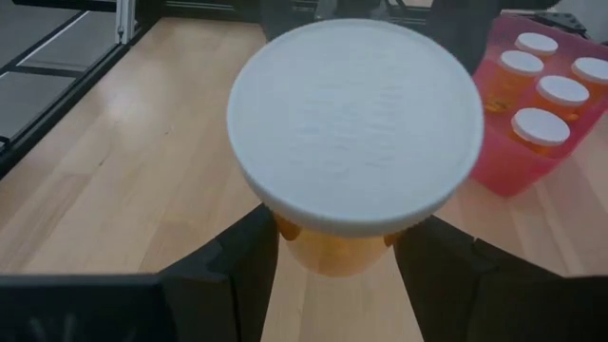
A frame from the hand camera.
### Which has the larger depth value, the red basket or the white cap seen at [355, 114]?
I'd go with the red basket.

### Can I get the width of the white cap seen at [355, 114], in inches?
Maybe 1.7 inches.

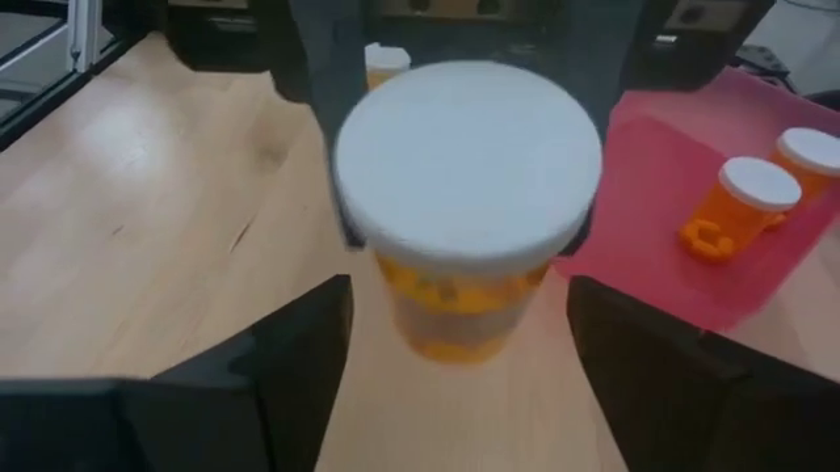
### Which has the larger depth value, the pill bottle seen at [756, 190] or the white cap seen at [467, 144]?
I'd go with the pill bottle.

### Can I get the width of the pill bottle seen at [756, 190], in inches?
Maybe 1.8 inches.

